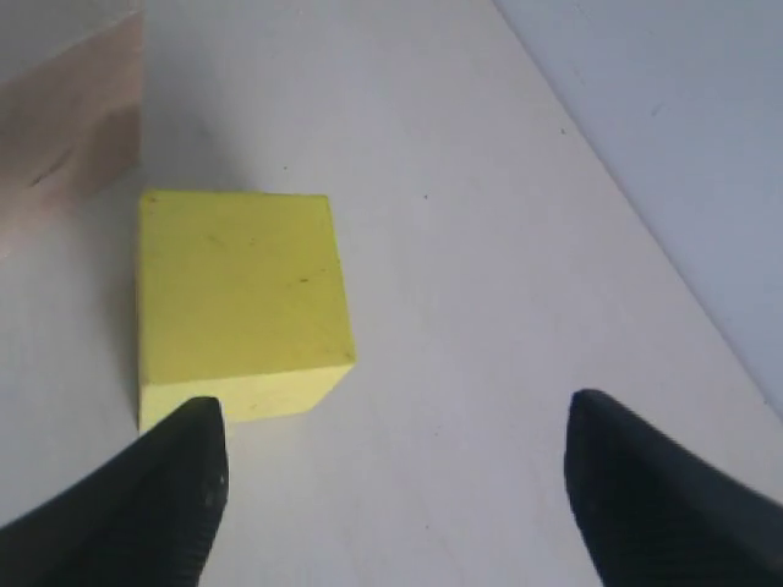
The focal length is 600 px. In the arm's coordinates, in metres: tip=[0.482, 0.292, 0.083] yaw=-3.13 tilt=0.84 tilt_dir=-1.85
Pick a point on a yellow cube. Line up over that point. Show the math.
Yellow cube: at (240, 294)
Going straight down, the gripper lands at: (288, 490)
Error right in the image ≈ -0.030 m
Error up in the image ≈ 0.047 m
Image right, in the arm's axes = (cos(yaw), sin(yaw)) = (cos(-3.13), sin(-3.13)) = (-1.000, -0.012)
Image up, in the arm's axes = (-sin(yaw), cos(yaw)) = (0.012, -1.000)
Move = error right × image right + error up × image up = -0.030 × (-1.000, -0.012) + 0.047 × (0.012, -1.000) = (0.031, -0.047) m
Goal = tip + move = (0.482, 0.292) + (0.031, -0.047) = (0.513, 0.245) m
Length of the move = √(0.031² + (-0.047)²) = 0.056 m
Already lined up (within 0.02 m)? 0.056 ≥ 0.02, so no
